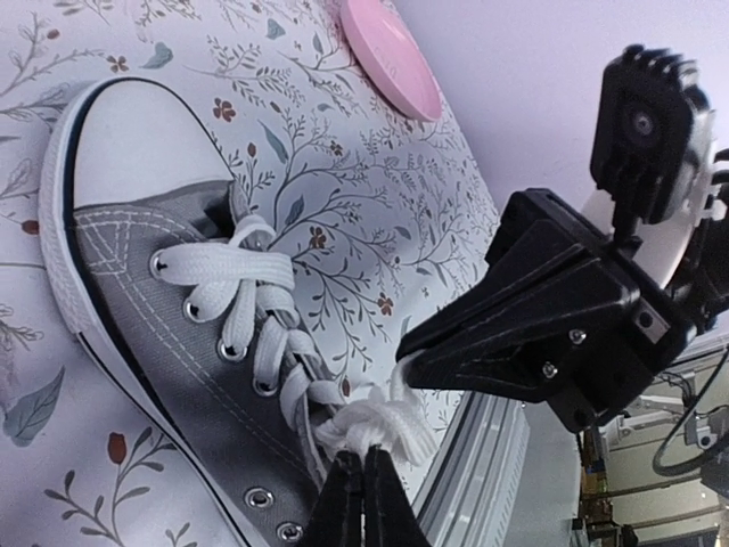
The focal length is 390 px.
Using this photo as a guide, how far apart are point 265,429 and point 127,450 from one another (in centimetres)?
5.6

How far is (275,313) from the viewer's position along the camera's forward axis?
0.116m

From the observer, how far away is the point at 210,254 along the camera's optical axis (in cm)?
10.0

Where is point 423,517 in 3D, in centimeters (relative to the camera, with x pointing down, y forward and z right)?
(17.5, 23.3, 4.3)

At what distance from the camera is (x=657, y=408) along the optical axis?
39.82 inches

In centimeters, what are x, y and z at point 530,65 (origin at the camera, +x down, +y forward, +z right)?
(-36.3, 58.6, 30.2)

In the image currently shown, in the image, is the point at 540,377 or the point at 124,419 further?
the point at 540,377

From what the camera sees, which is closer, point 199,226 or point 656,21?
point 199,226

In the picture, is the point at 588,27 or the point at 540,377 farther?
the point at 588,27

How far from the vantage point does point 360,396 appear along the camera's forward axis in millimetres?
224

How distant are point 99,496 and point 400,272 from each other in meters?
0.254

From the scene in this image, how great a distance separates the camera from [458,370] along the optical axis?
0.123 metres

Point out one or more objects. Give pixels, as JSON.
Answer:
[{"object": "bunched white laces", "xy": [382, 424]}]

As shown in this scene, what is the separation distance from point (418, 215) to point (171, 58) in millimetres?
262

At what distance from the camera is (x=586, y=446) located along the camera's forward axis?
3.260ft

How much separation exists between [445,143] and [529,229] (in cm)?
42.8

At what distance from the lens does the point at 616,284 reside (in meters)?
0.116

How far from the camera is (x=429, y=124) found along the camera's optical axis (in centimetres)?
50.0
